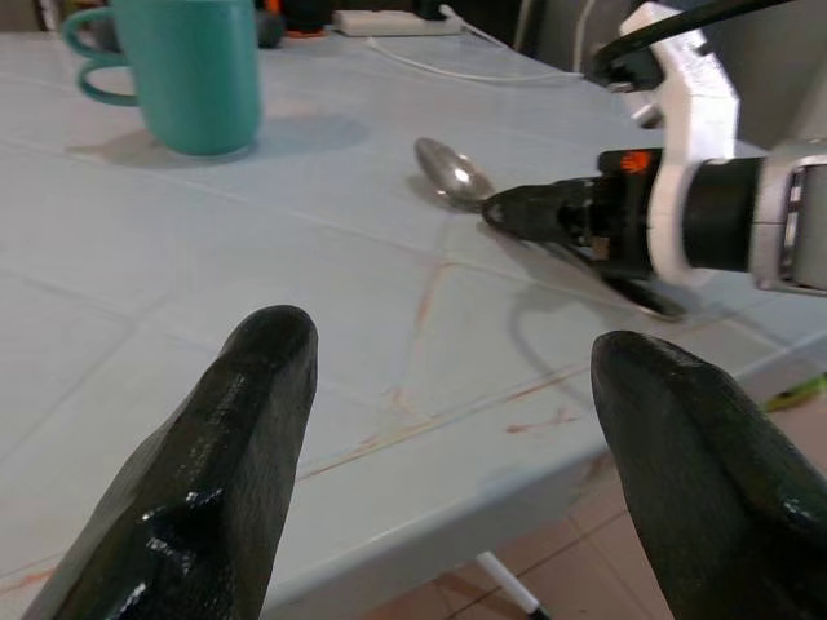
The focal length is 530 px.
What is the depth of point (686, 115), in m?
0.204
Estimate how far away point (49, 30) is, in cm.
64.4
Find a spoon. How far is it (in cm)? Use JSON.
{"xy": [458, 180], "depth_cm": 31.9}
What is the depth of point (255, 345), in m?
0.080
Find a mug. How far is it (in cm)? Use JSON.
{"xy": [190, 52], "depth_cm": 29.4}
